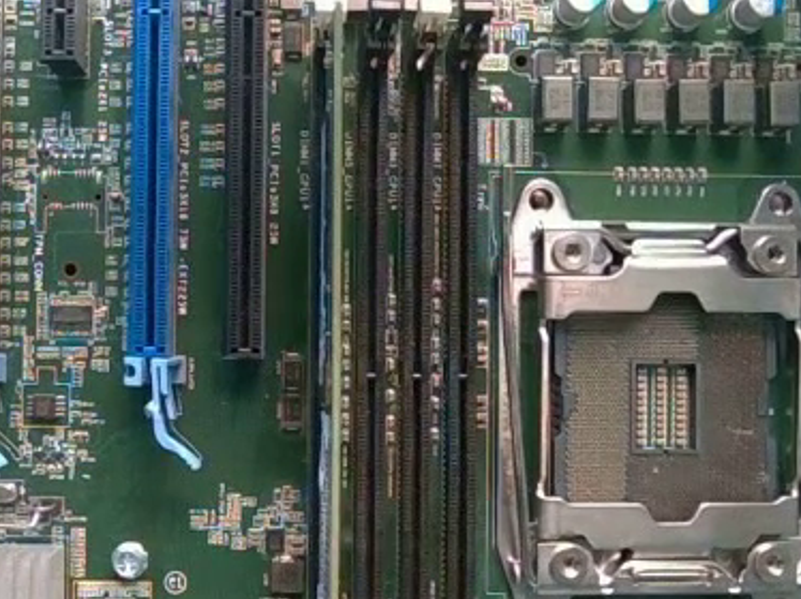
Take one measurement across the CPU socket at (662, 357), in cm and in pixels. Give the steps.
Physical size ≈ 8.4 cm
Opposite edges: (662, 223), (662, 593)
Size in pixels = 593 − 223 = 370 px
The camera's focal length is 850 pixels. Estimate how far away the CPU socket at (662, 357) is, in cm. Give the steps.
Depth = focal length × physical size / size in pixels = 850 × 8.4 / 370 = 19.3 cm
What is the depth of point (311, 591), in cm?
19.1
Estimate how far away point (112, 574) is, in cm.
19.2
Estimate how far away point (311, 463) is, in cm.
19.2
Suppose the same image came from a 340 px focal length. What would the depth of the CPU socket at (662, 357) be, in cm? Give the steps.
Depth = focal length × physical size / size in pixels = 340 × 8.4 / 370 = 7.7 cm
